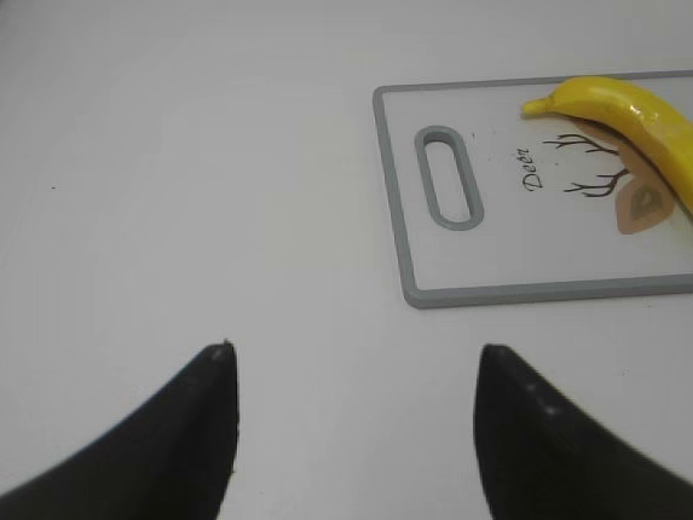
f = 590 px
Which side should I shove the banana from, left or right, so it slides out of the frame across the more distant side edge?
right
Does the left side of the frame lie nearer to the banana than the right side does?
no
